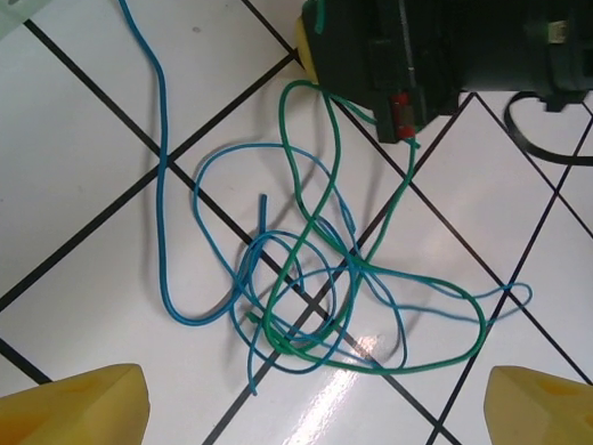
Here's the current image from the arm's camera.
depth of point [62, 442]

6.7 centimeters.

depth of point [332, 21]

19.5 centimeters.

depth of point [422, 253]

26.5 centimeters.

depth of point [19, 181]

18.6 centimeters.

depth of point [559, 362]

29.4 centimeters.

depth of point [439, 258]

27.0 centimeters.

